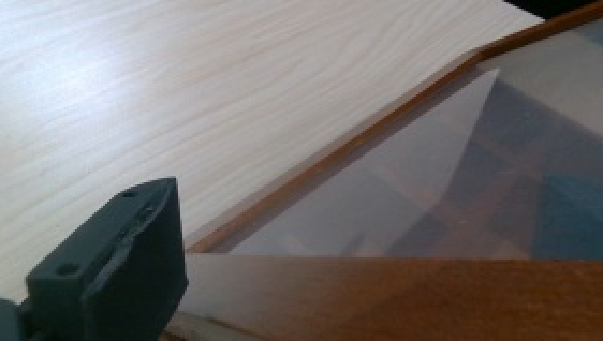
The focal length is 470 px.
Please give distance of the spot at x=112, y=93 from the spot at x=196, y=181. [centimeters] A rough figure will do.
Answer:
10 cm
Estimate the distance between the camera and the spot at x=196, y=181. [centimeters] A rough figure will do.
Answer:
28 cm
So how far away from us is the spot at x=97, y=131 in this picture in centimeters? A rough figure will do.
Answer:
30 cm
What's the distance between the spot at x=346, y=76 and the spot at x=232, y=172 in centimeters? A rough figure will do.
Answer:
14 cm
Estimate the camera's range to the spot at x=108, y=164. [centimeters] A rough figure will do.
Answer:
28 cm
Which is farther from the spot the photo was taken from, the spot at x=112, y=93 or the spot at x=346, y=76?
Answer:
The spot at x=346, y=76
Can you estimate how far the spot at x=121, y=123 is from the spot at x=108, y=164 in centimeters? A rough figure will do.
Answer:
4 cm
